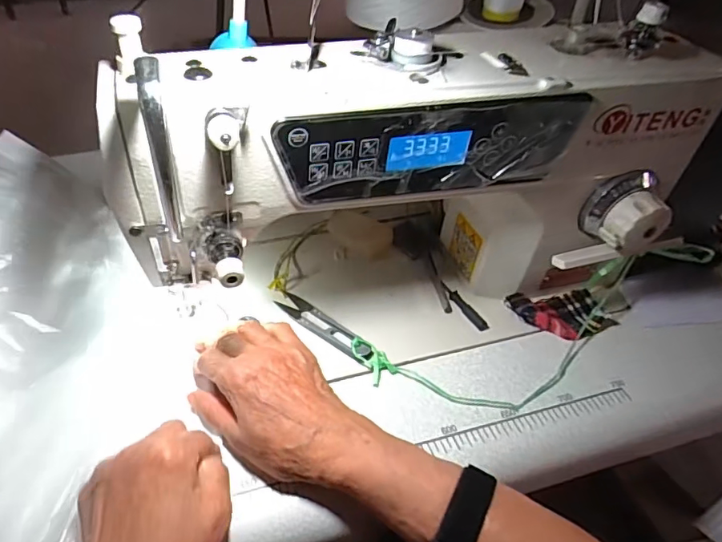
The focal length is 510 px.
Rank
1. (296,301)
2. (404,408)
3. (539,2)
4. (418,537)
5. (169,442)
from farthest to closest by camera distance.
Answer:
(539,2) > (296,301) > (404,408) > (418,537) > (169,442)

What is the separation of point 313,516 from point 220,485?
7.6cm

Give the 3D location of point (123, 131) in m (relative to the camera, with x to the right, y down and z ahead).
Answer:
(-0.129, -0.076, 0.263)

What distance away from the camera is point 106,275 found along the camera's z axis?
0.411 metres

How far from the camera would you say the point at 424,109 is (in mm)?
309

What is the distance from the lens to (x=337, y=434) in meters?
0.330

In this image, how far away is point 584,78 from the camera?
0.353 m

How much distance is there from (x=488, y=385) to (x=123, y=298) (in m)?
0.304

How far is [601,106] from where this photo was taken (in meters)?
0.349

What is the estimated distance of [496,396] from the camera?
40.6 centimetres

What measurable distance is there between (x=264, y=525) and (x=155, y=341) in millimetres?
173

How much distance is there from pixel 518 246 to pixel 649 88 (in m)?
0.144

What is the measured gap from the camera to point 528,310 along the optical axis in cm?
45.4

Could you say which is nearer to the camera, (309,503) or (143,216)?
(143,216)

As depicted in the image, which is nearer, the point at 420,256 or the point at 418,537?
the point at 418,537

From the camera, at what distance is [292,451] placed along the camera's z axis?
12.70 inches

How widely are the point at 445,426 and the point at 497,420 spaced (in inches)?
1.59

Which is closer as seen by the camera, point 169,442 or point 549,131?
point 169,442

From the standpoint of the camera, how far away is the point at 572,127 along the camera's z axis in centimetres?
35.2

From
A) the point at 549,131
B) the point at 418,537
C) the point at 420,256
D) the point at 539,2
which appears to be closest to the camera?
the point at 418,537

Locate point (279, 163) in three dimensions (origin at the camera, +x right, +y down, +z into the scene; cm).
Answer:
(-5.0, -6.5, 30.2)

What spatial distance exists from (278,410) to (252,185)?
14.6 cm

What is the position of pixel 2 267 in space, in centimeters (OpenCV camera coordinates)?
(-27.3, -0.3, 36.3)
